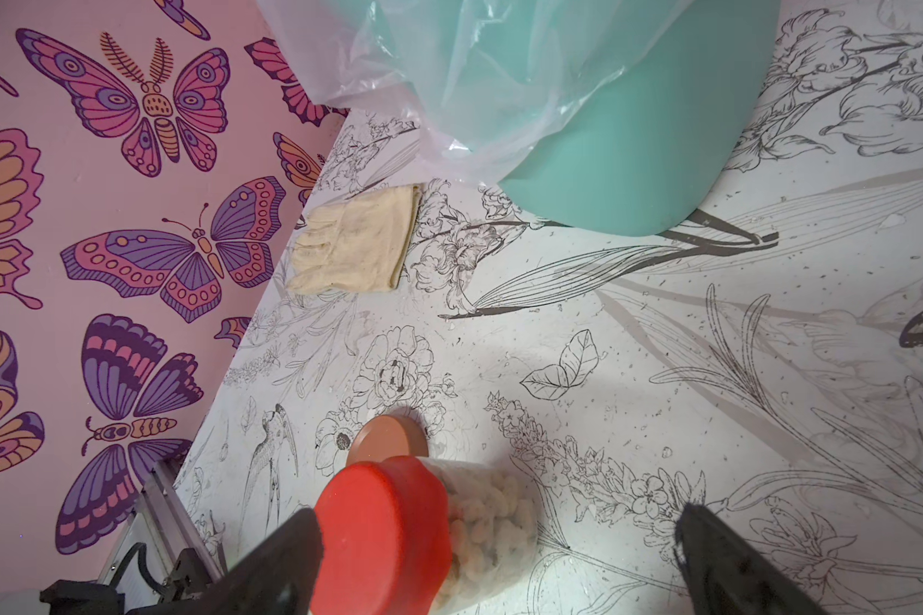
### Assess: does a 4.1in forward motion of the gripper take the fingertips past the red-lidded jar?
yes

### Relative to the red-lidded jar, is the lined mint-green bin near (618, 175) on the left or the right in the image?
right

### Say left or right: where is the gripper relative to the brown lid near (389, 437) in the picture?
right

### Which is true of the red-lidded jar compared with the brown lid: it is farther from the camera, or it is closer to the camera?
closer

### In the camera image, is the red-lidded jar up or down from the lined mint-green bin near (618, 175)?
down

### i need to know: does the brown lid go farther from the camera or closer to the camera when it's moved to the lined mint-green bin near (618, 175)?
closer

